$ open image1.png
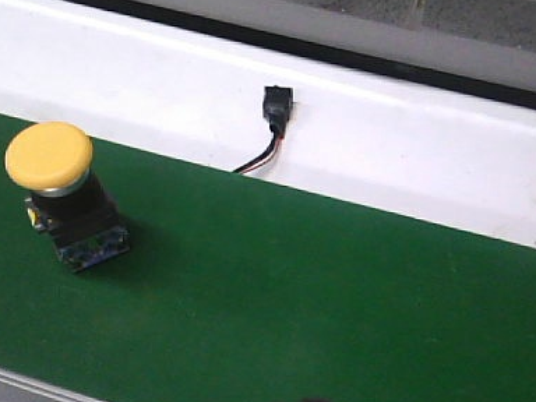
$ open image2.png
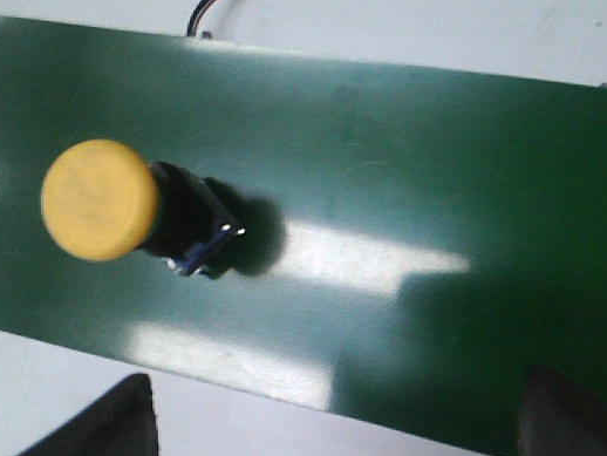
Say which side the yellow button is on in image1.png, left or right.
left
